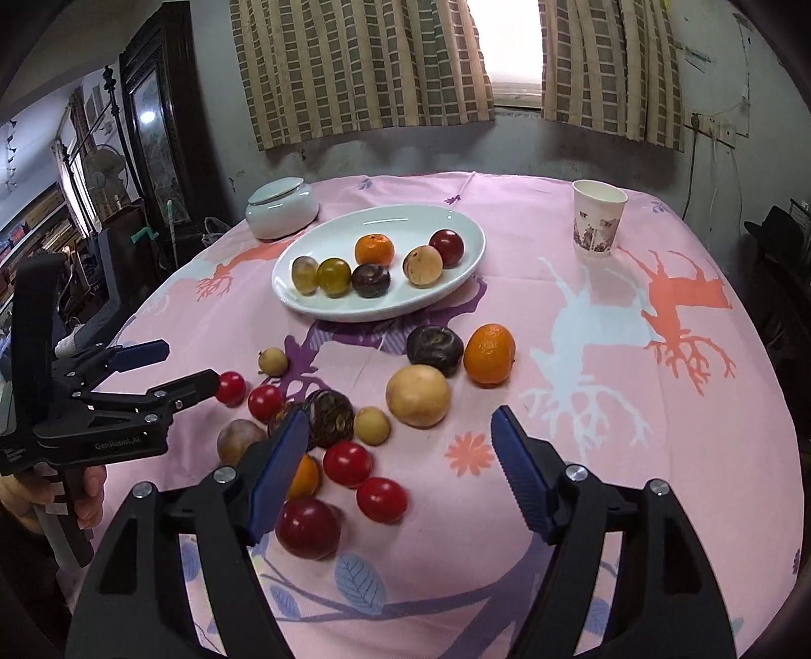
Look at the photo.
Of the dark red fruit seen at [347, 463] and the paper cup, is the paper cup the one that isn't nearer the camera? Yes.
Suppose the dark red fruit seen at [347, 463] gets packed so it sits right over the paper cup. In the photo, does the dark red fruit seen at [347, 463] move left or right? Right.
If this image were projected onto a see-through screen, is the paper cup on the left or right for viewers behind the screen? Left.
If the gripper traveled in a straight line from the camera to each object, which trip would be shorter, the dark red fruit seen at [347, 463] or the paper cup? The dark red fruit.
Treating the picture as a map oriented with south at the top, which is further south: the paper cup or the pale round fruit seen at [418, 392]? The paper cup.
